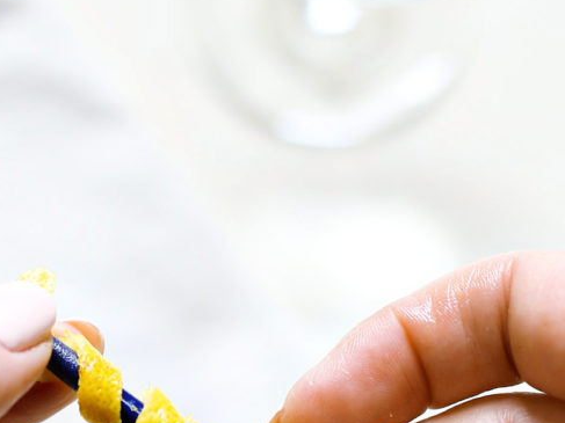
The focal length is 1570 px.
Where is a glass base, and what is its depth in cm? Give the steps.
Location: (324, 52)
Edges: (198, 27), (456, 80)
Size in pixels = √((456 - 198)² + (80 - 27)²) = 263 px
Physical size ≈ 6.8 cm
Depth = focal length × physical size / size in pixels = 1570 × 6.8 / 263 = 40.6 cm
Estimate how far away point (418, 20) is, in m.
0.409
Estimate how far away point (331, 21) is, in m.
0.404
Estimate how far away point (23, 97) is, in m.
0.380
